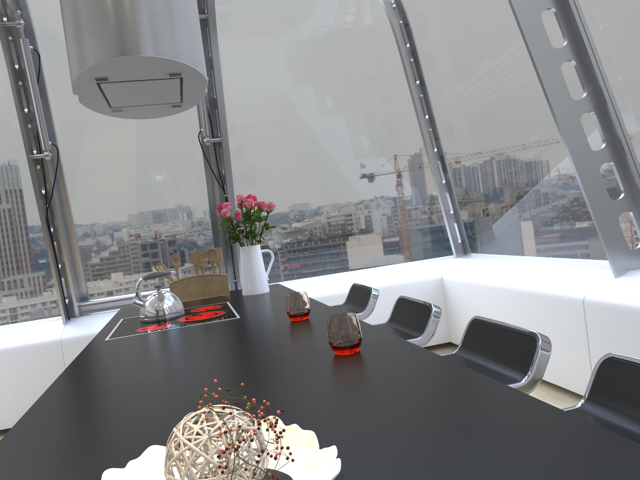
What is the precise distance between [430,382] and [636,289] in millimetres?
2146

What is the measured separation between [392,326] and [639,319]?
1253 millimetres

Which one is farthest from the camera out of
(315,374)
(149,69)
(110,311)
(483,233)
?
(483,233)

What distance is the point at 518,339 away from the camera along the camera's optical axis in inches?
61.0

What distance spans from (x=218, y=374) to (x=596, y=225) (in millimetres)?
2407

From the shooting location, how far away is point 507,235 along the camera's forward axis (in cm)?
456

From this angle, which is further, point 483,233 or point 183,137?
point 483,233

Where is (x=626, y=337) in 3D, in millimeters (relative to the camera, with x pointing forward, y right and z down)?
(2752, 1522, 486)

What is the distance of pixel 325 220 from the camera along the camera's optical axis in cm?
491

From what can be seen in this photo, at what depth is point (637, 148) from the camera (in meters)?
2.95

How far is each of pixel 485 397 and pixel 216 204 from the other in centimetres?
366

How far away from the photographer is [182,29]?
7.47ft

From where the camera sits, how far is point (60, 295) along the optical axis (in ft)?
13.7

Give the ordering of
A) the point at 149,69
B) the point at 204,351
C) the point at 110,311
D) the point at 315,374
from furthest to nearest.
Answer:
the point at 110,311, the point at 149,69, the point at 204,351, the point at 315,374

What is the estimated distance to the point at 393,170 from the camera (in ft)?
16.2

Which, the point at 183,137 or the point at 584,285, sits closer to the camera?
the point at 584,285

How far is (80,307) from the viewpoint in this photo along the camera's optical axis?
4.40 m

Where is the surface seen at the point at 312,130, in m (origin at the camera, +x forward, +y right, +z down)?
(4.65, -0.07, -0.92)

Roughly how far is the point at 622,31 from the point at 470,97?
1501 mm

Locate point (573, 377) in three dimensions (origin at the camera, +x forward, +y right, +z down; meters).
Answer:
(3.20, 1.46, 0.80)

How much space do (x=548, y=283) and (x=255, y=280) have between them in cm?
182

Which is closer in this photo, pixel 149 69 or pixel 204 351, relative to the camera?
pixel 204 351

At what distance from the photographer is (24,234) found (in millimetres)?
4280
